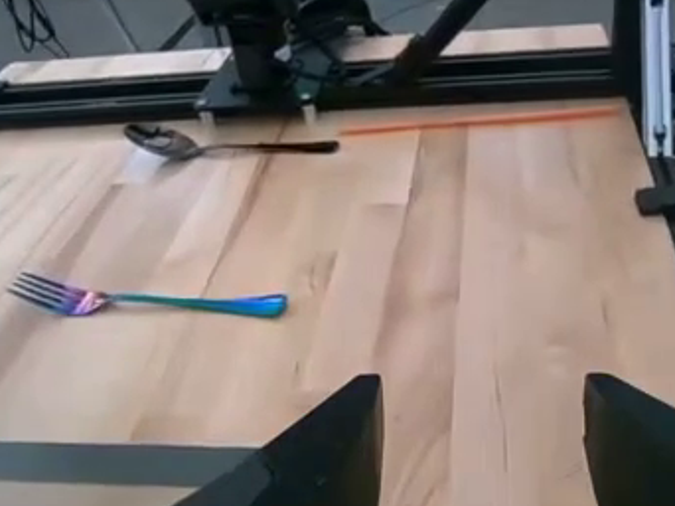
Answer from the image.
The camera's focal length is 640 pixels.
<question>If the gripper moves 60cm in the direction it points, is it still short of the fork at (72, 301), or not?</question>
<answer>No.</answer>
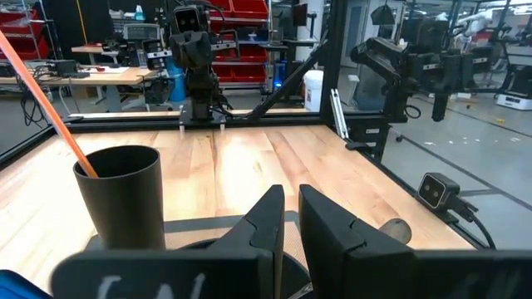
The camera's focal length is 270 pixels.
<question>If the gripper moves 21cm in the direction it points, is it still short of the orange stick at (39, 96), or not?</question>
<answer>No.</answer>
